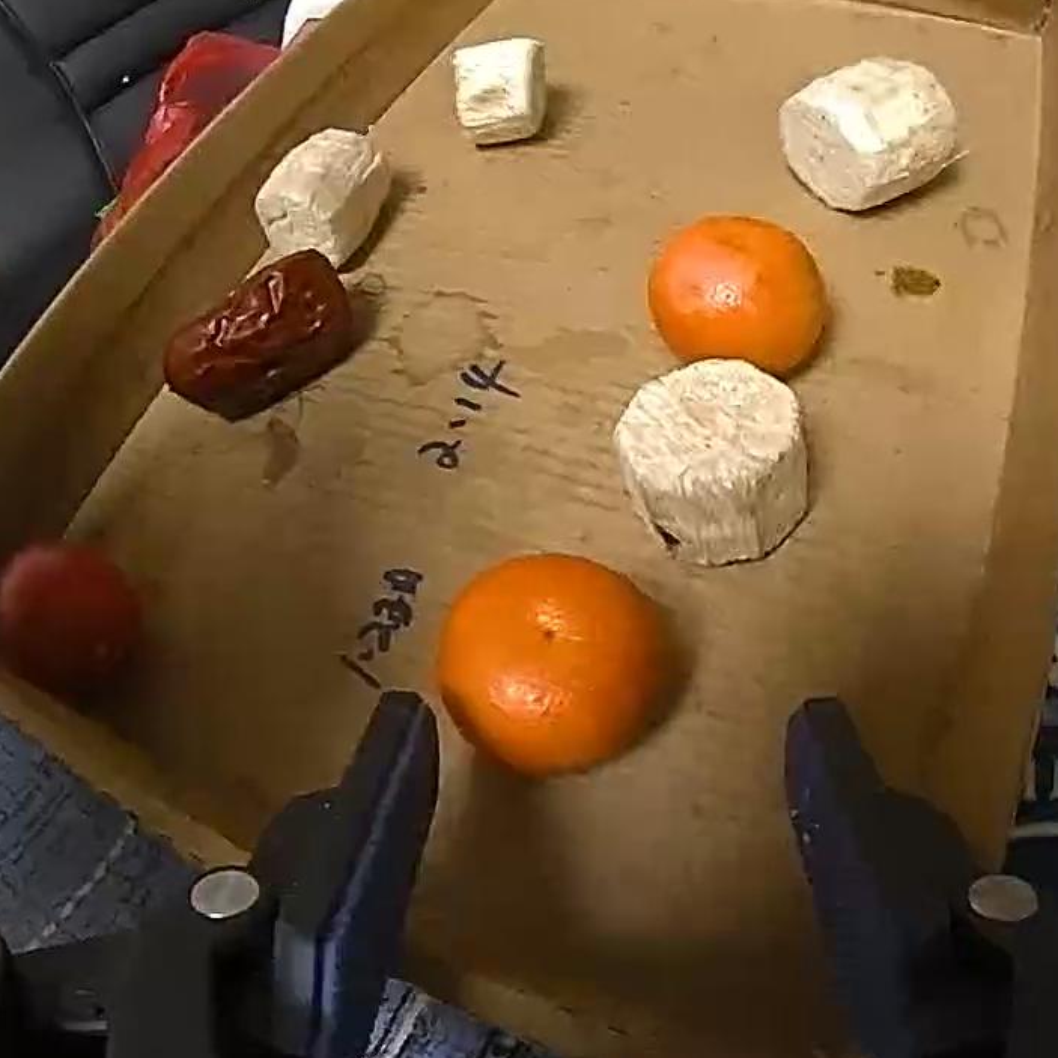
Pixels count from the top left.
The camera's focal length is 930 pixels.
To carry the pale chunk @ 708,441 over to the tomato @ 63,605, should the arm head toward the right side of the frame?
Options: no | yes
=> no
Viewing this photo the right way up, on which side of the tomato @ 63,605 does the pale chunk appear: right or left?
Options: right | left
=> right
